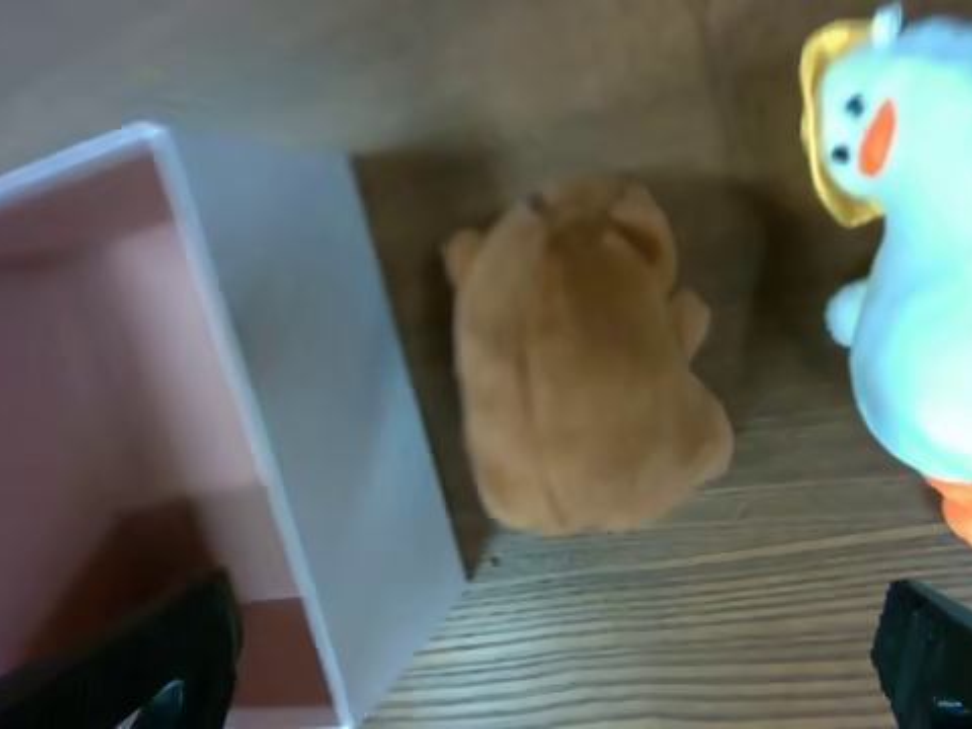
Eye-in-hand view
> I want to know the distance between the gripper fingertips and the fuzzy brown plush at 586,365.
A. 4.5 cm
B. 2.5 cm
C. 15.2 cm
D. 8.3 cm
D
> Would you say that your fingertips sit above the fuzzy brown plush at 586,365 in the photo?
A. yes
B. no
B
